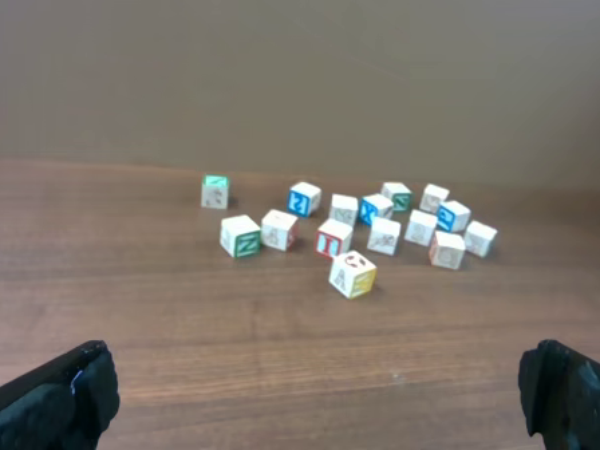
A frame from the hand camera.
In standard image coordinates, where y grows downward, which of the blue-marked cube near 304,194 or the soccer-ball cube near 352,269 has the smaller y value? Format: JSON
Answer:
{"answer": "the blue-marked cube"}
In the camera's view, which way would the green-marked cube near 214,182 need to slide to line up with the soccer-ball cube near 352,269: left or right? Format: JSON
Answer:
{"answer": "right"}
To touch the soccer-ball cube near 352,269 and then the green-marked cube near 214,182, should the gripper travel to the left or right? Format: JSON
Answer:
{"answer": "left"}
